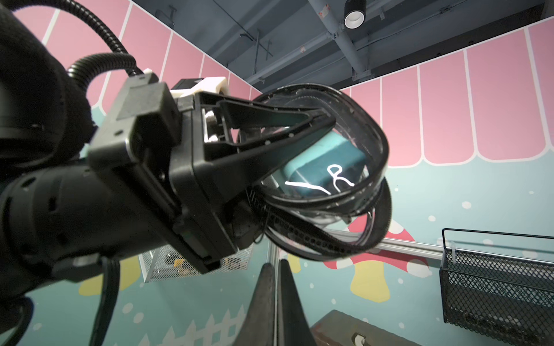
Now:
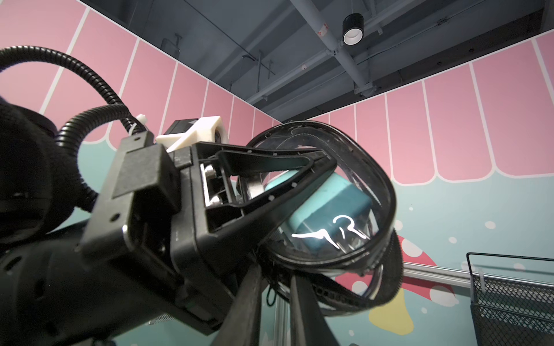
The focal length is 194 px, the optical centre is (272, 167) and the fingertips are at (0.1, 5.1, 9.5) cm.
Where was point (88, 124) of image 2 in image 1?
[96, 67]
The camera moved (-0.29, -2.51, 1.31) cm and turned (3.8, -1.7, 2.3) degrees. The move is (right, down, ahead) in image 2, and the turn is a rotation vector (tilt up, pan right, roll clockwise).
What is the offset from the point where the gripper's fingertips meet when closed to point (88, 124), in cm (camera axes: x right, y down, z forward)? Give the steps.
Same point in image 1: (96, 67)
Lens distortion: small, but non-square pixels can throw off triangulation
Estimated depth ≈ 11.2 cm
Right of the camera ≈ -10.6 cm
Down from the camera ≈ -2.3 cm
From the fingertips = (right, down, depth) - fingertips = (-10.6, -2.3, 11.2) - (0.1, 5.1, 9.5) = (-10.7, -7.4, 1.7) cm
Is that point where the fingertips would close? no
